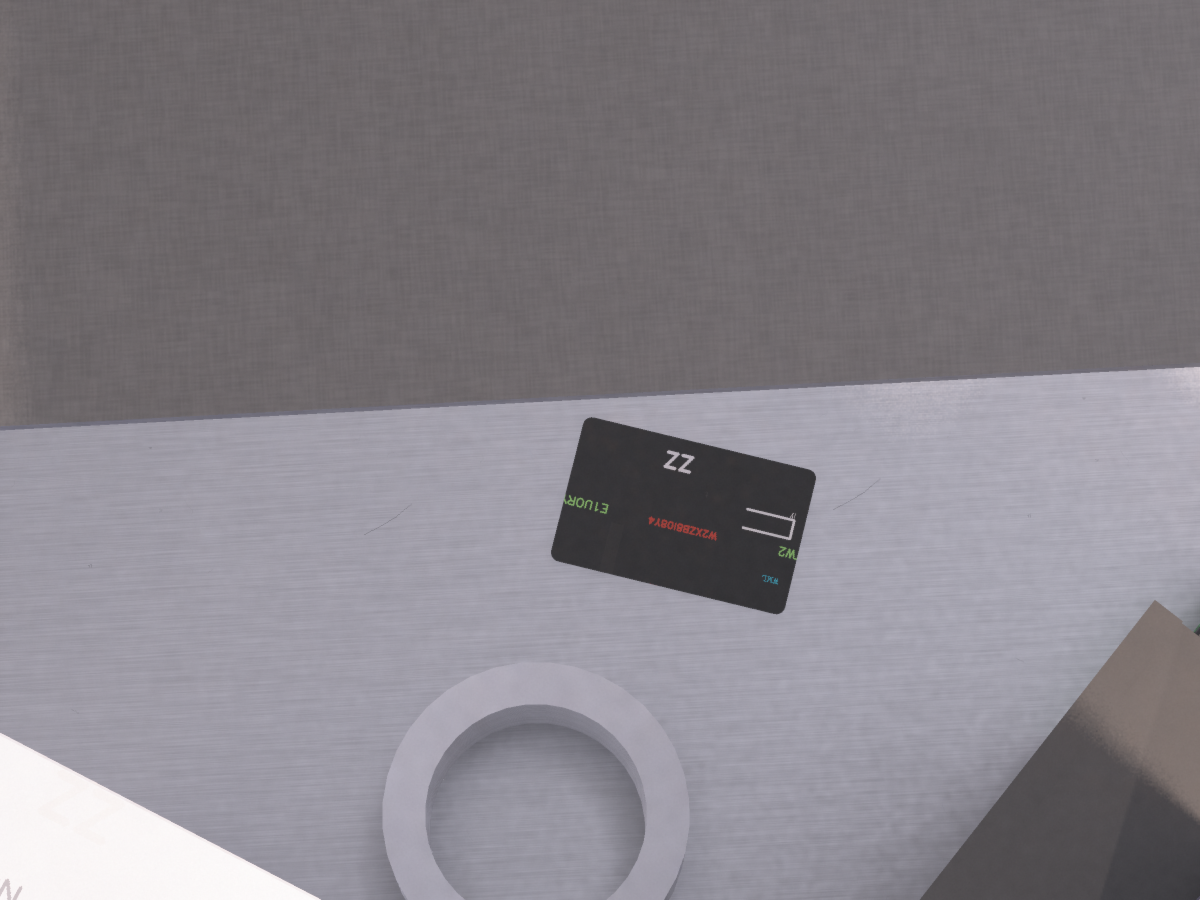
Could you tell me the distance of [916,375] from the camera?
248.7cm

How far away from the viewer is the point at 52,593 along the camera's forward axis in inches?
60.96

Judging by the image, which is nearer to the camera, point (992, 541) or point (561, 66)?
point (992, 541)

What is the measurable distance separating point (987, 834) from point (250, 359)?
1.295m

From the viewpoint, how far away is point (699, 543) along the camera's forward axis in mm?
1552

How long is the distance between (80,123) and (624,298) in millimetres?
332

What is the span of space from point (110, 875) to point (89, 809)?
20 millimetres

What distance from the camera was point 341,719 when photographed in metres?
1.540

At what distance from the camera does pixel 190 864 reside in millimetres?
1251

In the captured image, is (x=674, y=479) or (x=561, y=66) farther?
(x=561, y=66)

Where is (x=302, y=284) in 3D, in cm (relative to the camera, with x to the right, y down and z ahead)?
(-17.1, -9.5, 249.7)

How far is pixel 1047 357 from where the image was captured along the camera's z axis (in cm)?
248.9

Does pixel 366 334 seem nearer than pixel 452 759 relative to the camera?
No

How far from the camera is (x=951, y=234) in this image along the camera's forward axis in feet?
8.214

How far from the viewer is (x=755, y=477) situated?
1557 mm

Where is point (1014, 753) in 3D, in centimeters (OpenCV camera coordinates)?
(14.7, 10.8, 153.8)

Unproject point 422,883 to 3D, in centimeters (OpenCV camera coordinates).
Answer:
(-6.1, 14.8, 148.0)

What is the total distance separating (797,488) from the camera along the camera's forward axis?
1556mm

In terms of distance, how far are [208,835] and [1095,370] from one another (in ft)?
1.178

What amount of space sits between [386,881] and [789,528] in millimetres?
191

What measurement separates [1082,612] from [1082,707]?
30.2 cm
